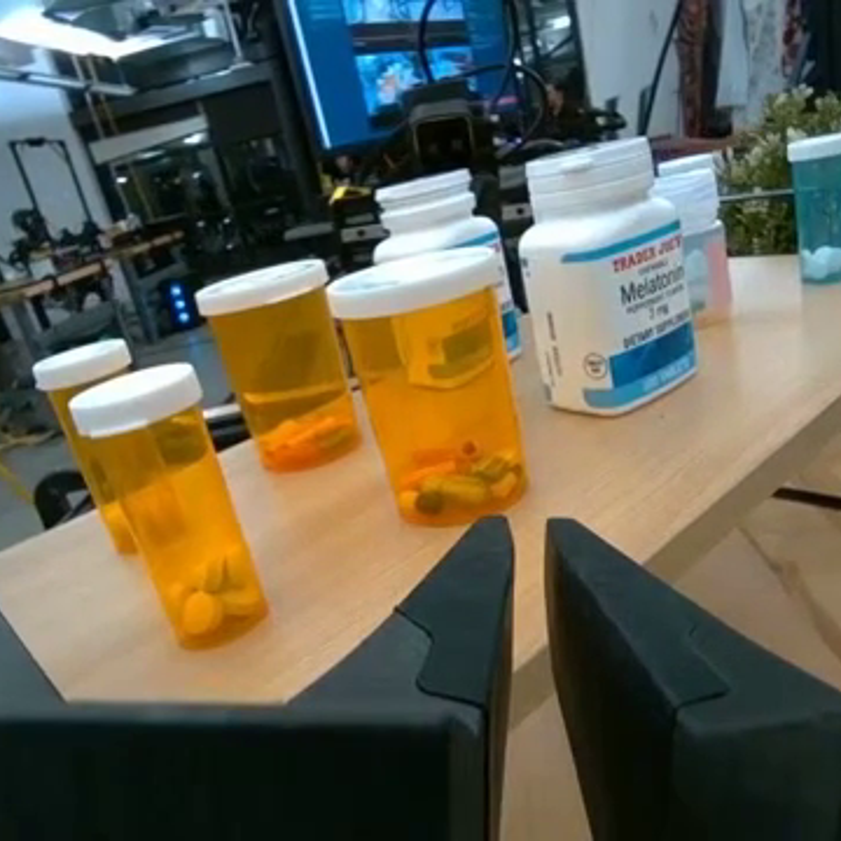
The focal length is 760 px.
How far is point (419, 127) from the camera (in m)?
0.604
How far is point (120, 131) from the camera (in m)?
5.041
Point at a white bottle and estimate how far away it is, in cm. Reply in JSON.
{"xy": [617, 276], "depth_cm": 24.0}
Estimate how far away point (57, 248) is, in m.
5.052
